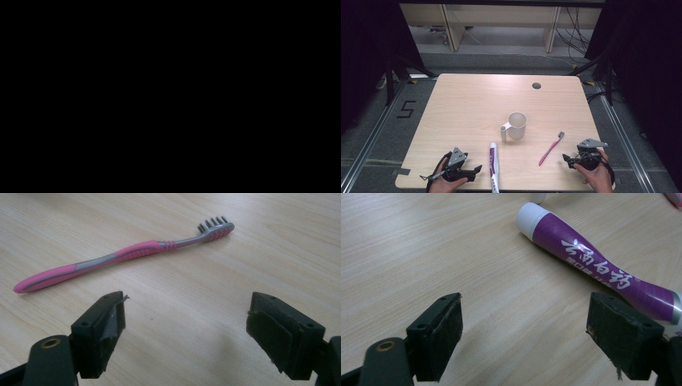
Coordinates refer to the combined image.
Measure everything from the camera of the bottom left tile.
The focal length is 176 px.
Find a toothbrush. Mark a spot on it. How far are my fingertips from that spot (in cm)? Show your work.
Where the fingertips would meet: pixel (184, 299), depth ≈ 11.2 cm
Toothbrush: pixel (120, 260), depth ≈ 14.8 cm
Ahead = object depth - fingertip depth = 14.8 - 11.2 = 3.6 cm
Right of the fingertips ≈ -5.0 cm
Down from the fingertips ≈ -3.1 cm
Distance = √(ahead² + right² + down²) = √(3.6² + (-5.0)² + (-3.1)²) = 6.9 cm
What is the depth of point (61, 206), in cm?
18.1
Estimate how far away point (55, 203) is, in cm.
18.2
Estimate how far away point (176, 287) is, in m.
0.142
